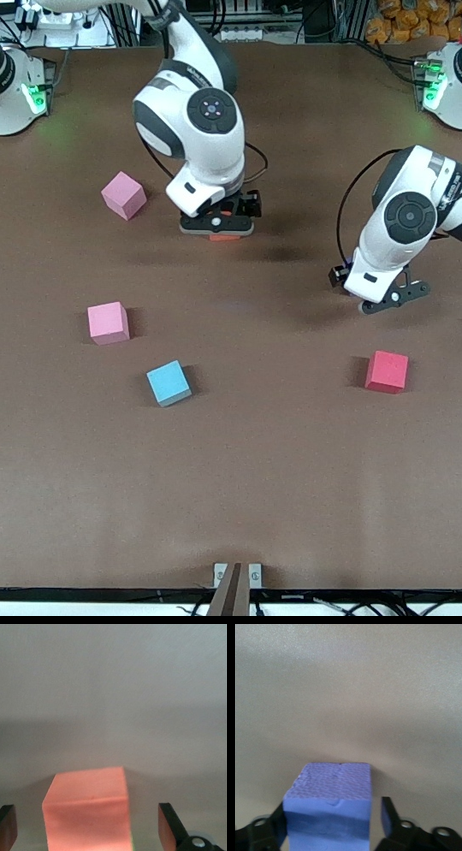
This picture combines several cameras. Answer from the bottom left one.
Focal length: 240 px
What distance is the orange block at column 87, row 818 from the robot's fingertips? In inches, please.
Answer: 0.3
